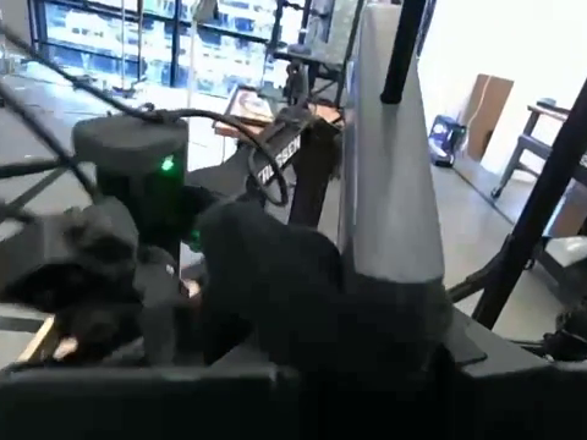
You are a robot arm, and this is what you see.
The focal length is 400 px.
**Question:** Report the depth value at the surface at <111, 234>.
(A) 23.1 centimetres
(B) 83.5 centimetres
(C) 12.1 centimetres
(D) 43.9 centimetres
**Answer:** A

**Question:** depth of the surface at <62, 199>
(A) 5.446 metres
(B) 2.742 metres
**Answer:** B

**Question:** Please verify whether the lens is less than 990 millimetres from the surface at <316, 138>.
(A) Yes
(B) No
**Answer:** A

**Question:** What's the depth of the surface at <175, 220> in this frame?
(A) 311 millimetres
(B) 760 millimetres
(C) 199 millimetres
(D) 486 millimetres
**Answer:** A

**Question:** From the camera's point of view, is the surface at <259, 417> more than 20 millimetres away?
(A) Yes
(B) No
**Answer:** A

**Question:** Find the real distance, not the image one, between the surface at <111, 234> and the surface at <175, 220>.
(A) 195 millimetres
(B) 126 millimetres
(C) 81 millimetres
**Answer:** C

